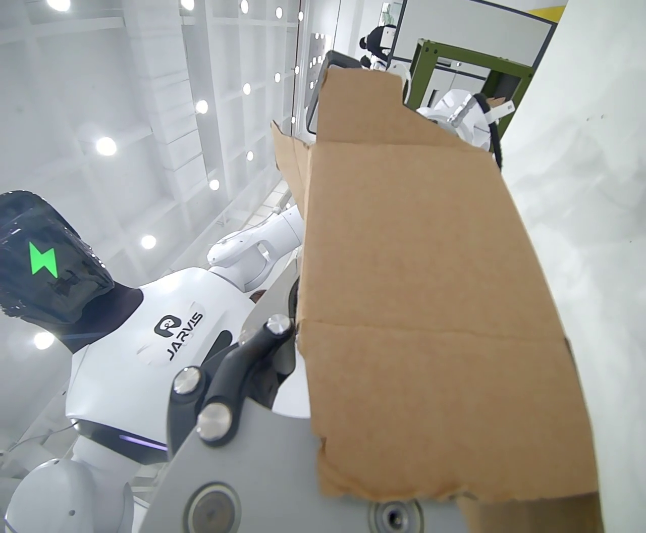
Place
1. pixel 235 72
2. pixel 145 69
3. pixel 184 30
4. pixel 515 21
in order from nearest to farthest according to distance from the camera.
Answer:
pixel 515 21
pixel 145 69
pixel 184 30
pixel 235 72

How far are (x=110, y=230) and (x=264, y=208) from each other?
3539 mm

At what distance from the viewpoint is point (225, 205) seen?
6.043 m

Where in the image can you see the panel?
[418,283]

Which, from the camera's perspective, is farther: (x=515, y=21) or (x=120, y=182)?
(x=120, y=182)

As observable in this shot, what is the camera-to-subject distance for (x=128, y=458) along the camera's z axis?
0.296 m

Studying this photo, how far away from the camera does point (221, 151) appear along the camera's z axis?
5.275 m

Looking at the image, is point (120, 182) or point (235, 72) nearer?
point (120, 182)

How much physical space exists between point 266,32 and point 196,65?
215.6 cm

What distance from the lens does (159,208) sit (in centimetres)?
458.9

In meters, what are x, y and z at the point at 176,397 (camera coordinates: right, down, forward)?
(-0.038, 0.040, 0.065)

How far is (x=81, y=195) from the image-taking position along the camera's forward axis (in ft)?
11.492

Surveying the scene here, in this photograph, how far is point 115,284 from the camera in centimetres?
43.5

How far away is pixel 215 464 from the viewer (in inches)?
1.98

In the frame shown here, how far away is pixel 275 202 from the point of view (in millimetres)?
6762

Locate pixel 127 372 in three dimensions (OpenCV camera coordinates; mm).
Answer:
(-239, 153, 299)

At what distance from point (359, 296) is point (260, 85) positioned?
7119 mm

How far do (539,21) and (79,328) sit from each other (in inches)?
76.24
